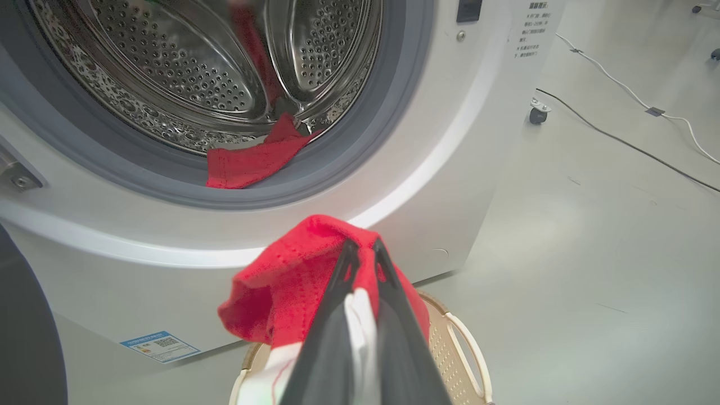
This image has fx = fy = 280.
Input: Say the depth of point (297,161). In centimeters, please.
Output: Depth: 27.4 centimeters.
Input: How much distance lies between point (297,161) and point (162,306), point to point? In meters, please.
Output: I'd say 0.261 meters.
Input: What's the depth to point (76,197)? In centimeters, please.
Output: I'd estimate 22.3 centimeters.
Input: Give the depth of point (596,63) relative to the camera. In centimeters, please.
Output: Roughly 124.8 centimeters.
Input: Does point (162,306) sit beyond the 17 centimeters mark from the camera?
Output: yes
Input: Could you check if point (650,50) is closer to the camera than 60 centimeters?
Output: no
